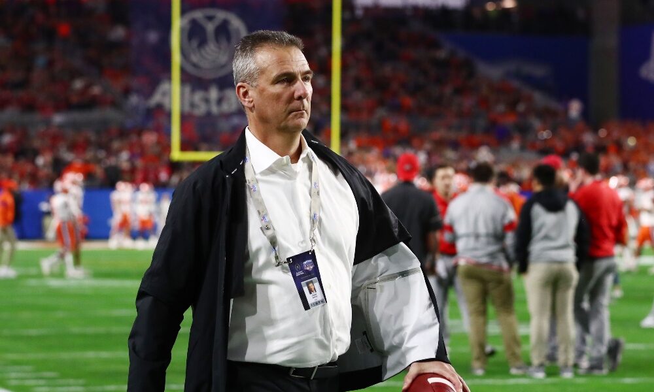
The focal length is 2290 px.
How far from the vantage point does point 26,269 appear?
44719 millimetres

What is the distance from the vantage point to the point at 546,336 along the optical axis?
19.0 m

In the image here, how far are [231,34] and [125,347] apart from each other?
13900mm

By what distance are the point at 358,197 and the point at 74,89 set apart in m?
69.0

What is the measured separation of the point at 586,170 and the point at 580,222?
855 mm

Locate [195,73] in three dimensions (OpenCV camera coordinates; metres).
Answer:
(-2.10, -1.95, 36.41)

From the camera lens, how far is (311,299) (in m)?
6.62

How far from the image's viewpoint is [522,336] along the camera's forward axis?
82.3ft

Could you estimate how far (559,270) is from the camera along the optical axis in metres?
18.8

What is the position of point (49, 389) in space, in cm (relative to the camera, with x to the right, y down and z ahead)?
(-218, 152, 1800)

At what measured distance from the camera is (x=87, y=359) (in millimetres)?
21359

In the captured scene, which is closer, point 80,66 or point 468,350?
point 468,350

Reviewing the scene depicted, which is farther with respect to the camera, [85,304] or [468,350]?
[85,304]

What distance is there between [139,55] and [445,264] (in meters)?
18.5

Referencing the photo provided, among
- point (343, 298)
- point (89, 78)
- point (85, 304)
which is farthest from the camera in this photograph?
point (89, 78)

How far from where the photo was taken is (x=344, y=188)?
7156 mm

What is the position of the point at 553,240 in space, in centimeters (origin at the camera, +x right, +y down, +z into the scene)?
(187, 37, 1887)

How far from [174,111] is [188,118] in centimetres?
41

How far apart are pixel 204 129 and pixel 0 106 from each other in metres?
37.9

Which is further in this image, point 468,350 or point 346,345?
point 468,350

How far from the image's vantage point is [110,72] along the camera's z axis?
78625mm

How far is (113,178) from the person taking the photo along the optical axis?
67.1 meters

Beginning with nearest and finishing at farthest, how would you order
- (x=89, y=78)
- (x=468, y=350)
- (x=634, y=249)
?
(x=468, y=350), (x=634, y=249), (x=89, y=78)
